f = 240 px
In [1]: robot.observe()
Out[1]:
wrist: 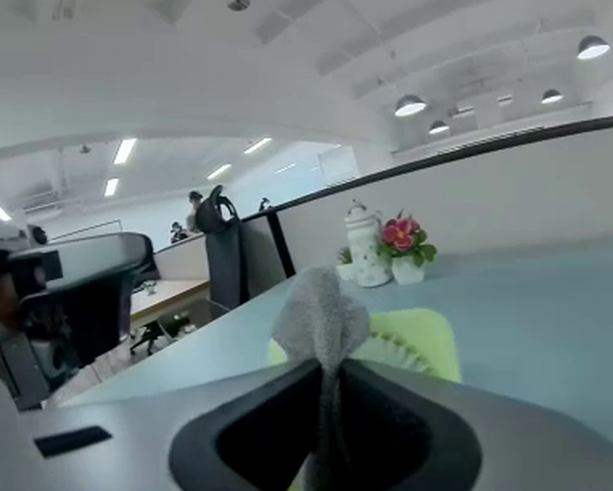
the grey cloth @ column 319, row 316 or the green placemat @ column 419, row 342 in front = grey cloth
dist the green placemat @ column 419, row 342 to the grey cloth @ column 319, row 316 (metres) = 0.07
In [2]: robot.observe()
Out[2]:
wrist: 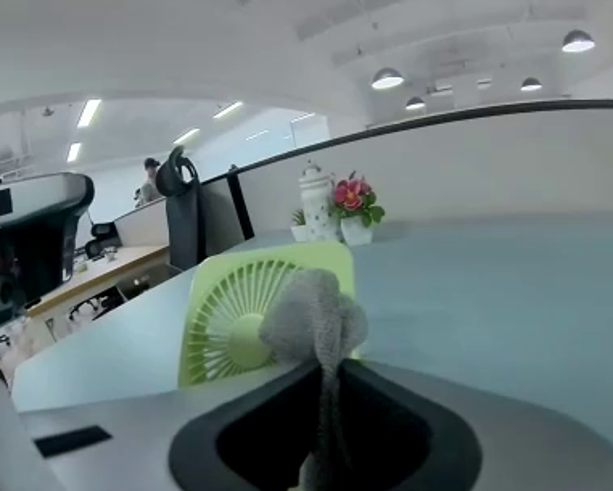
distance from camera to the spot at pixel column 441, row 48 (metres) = 3.82
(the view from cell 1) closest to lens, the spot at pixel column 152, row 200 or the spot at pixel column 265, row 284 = spot at pixel column 265, row 284
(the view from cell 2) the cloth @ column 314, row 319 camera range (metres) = 0.11
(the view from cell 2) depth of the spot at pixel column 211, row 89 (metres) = 2.67
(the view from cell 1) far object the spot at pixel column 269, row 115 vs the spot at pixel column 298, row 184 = spot at pixel column 298, row 184
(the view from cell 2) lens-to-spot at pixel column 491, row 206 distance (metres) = 0.47
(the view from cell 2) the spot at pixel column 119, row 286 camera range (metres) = 0.99
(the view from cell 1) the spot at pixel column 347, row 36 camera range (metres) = 3.14
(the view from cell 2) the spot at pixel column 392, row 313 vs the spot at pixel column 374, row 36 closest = spot at pixel column 392, row 313
